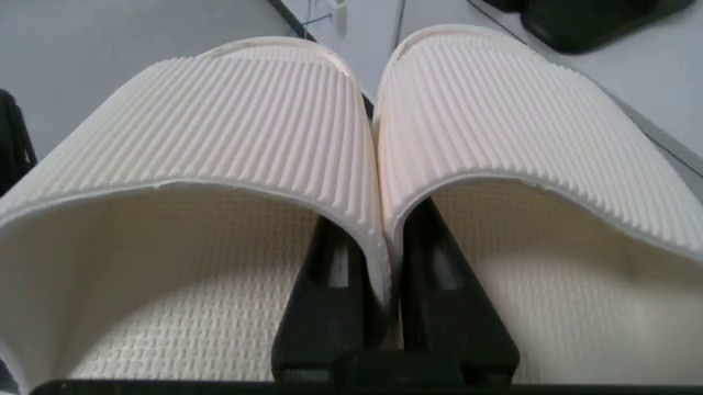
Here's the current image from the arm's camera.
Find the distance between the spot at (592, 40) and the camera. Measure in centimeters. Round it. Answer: 35 centimeters
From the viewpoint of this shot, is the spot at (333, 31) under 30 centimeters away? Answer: No
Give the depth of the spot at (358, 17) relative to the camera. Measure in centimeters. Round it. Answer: 41 centimeters
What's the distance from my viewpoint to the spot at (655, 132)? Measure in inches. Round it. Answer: 11 inches
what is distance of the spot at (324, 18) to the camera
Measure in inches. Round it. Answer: 18 inches
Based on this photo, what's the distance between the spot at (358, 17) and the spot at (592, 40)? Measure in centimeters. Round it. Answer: 24 centimeters
